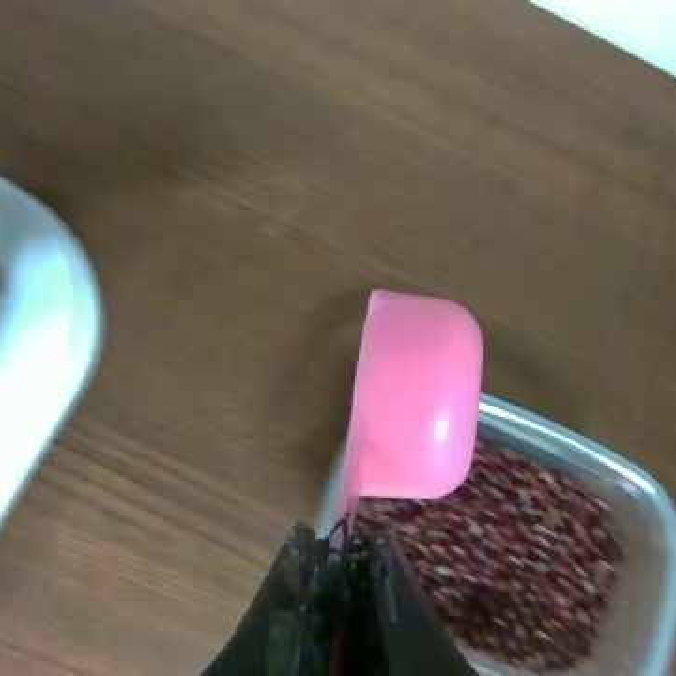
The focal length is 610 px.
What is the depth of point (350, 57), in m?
0.391
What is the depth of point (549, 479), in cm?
29.9
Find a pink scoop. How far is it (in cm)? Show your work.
Pixel: (415, 410)
Edge pixels: (402, 496), (431, 299)
Size in pixels = sqrt((431 - 402)^2 + (496 - 299)^2) = 199 px
Physical size ≈ 3.8 cm
Depth = focal length * physical size / size in pixels = 610 * 3.8 / 199 = 11.6 cm
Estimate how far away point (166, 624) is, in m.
0.288
